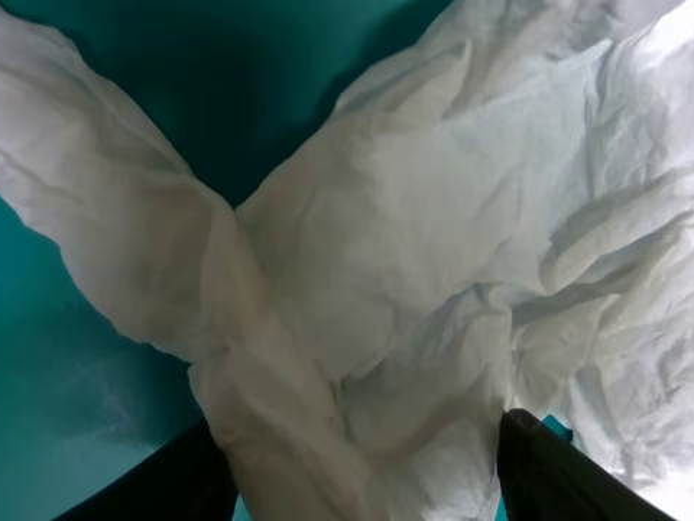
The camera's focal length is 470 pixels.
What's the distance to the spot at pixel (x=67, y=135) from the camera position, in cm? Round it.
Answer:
About 7 cm from the camera.
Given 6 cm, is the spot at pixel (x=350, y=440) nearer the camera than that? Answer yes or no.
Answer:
no
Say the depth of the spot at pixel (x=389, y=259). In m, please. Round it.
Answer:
0.08 m or so.
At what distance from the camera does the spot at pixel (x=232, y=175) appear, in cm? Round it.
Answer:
Approximately 8 cm.
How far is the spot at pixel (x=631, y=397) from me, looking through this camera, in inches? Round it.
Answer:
The camera is 4 in from the spot at pixel (x=631, y=397).
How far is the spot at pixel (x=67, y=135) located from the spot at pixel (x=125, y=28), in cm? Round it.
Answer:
Around 2 cm, point to point.
